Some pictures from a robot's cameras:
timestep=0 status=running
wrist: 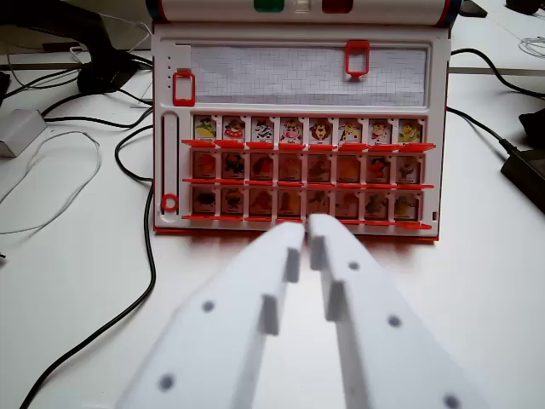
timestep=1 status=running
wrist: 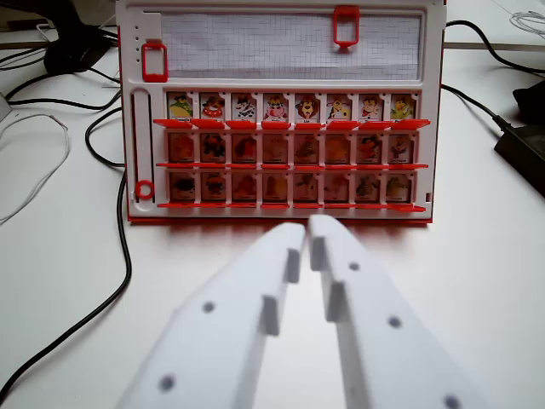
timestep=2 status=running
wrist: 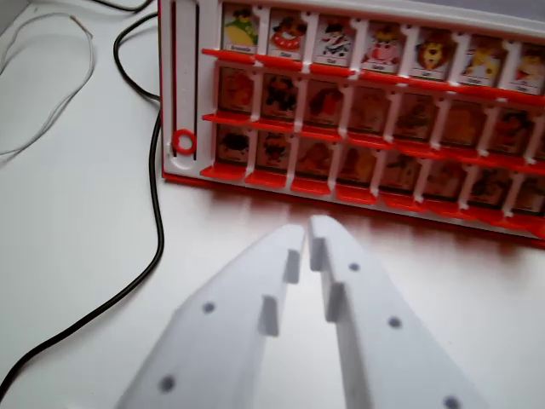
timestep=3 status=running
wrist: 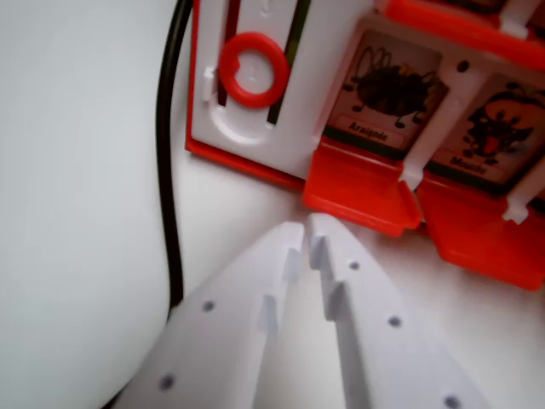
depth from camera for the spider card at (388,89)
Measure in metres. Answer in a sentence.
The spider card at (388,89) appears at a camera distance of 0.080 metres.
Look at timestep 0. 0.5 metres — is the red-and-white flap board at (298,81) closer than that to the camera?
yes
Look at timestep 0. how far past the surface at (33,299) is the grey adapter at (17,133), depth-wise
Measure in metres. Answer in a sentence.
Along the optical axis, the grey adapter at (17,133) is offset behind the surface at (33,299) by 0.143 metres.
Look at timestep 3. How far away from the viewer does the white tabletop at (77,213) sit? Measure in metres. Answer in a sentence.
Seen from the camera, the white tabletop at (77,213) lies at a depth of 0.108 metres.
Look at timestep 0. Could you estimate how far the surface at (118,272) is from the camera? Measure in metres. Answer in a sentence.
The distance from the camera to the surface at (118,272) is 0.300 metres.
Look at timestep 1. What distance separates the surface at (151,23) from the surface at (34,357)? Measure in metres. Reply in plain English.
Straight-line distance, the surface at (151,23) to the surface at (34,357): 0.295 metres.
